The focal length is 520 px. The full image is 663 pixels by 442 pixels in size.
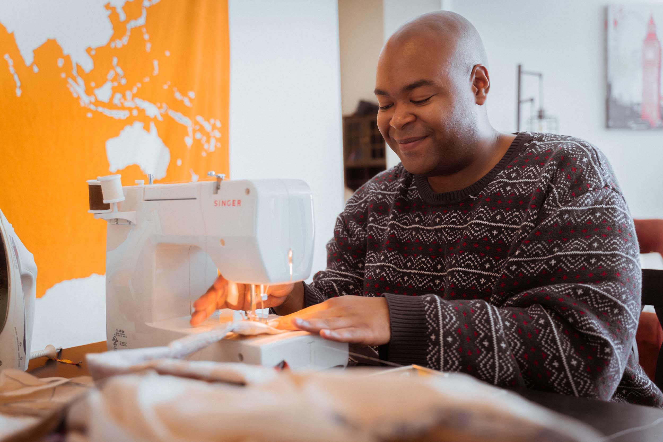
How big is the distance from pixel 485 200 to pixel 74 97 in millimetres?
1462

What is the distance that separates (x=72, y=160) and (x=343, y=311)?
1.32 meters

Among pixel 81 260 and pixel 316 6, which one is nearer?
pixel 81 260

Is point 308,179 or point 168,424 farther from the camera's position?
point 308,179

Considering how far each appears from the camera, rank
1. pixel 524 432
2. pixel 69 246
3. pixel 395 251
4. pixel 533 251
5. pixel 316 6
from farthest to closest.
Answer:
pixel 316 6
pixel 69 246
pixel 395 251
pixel 533 251
pixel 524 432

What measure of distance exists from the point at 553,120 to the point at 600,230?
2.61 meters

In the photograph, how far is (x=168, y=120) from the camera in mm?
2133

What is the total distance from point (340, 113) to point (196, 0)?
1.14 m

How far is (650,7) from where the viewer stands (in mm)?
3322

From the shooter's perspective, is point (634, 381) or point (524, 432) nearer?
point (524, 432)

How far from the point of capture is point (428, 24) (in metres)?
1.29

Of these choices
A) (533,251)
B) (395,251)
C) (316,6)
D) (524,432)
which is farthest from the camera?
(316,6)

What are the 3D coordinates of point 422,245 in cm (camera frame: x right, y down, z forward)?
(24, 6, 137)

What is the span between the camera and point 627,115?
3365mm

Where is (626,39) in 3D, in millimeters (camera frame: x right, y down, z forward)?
(1918, -1177, 3348)

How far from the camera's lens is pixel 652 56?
3340mm

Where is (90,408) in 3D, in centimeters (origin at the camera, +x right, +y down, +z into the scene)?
(-21, 16, 44)

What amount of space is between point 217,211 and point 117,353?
0.39 meters

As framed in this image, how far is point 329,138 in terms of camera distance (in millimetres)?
3080

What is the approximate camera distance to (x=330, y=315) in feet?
3.14

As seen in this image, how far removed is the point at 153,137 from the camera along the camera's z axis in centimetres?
208

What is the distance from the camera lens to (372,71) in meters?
3.22

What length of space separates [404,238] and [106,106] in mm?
1256
